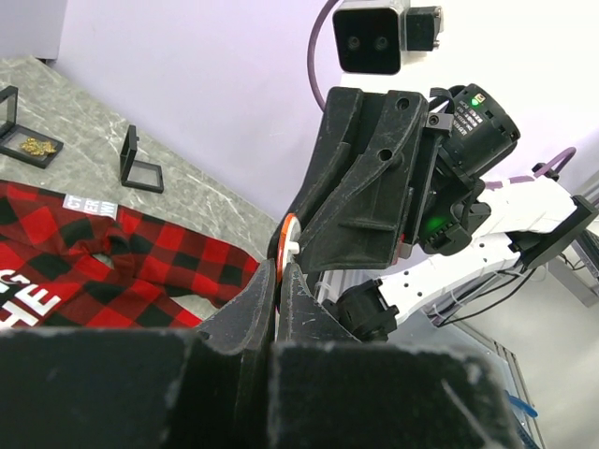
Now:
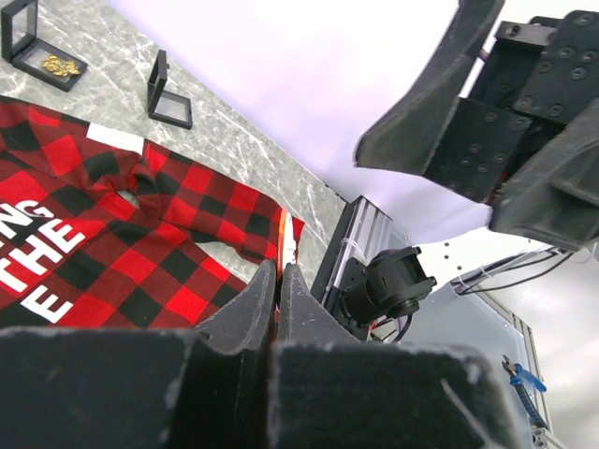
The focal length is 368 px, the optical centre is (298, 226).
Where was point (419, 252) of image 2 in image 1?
[380, 283]
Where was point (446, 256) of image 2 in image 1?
[406, 284]
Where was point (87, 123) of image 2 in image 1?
[63, 194]
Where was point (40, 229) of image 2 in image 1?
[17, 295]
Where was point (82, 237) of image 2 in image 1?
[58, 299]
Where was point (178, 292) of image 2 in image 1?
hidden
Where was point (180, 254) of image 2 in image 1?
[155, 309]
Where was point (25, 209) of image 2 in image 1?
[2, 277]
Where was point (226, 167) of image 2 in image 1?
[198, 225]
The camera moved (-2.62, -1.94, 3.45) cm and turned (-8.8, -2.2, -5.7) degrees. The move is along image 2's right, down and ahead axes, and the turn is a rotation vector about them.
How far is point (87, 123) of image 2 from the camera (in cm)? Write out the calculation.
Same point in image 1: (63, 194)
Lens distortion: small
Without the rotation = (63, 194) rotated by (8.8, 2.2, 5.7) degrees = (83, 114)
Parallax in y = 114 - 123 = -9 px, too small to triangulate
Depth ≈ 50.0 cm
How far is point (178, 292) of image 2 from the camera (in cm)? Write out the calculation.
Same point in image 1: hidden, so can't triangulate
Depth ≈ 43.9 cm
